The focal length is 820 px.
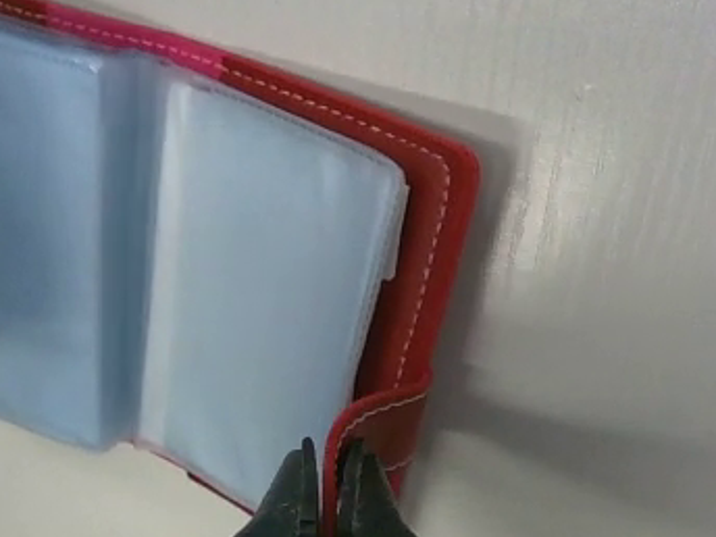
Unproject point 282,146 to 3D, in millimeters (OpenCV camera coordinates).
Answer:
(-14, -22, 153)

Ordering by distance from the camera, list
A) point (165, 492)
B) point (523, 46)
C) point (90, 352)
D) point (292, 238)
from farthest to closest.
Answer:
point (165, 492)
point (90, 352)
point (292, 238)
point (523, 46)

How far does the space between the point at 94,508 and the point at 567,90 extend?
0.178 meters

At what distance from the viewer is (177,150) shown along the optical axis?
0.165 m

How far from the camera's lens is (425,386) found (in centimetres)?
15.4

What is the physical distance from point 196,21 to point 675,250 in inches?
3.89

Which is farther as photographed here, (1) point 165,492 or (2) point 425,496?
(1) point 165,492

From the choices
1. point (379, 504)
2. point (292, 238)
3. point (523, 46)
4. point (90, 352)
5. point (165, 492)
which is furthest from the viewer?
point (165, 492)

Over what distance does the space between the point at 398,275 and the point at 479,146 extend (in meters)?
0.027

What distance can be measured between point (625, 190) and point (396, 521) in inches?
2.59

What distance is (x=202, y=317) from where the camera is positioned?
173 millimetres

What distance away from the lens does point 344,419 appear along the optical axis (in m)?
0.136

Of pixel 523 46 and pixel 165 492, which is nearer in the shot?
pixel 523 46

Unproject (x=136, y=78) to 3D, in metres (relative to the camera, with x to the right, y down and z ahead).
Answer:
(-0.042, -0.036, 0.162)

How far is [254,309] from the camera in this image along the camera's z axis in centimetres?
16.5

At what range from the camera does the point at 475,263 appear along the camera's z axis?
0.490 ft

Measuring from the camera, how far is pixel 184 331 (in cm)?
17.7

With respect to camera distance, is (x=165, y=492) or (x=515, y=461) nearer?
(x=515, y=461)

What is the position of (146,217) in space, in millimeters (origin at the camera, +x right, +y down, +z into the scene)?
(-44, -10, 174)

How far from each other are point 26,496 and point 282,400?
127 millimetres

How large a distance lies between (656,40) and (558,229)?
3.3 cm

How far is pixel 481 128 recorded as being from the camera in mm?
142

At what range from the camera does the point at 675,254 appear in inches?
5.17
